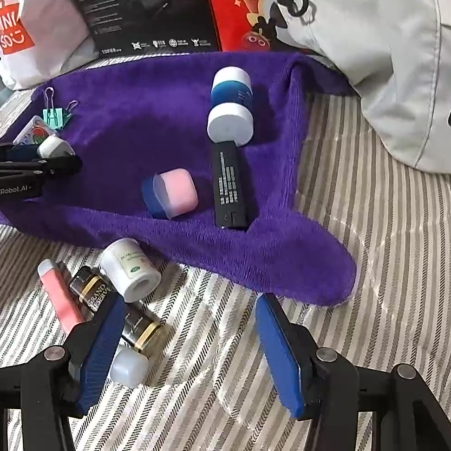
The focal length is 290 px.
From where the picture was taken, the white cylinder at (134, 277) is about 162 mm away.
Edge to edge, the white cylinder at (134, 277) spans 27 mm.
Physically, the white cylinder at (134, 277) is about 40 mm in length.
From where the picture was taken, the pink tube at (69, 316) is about 175 mm away.
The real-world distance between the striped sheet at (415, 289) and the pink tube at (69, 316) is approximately 230 mm.
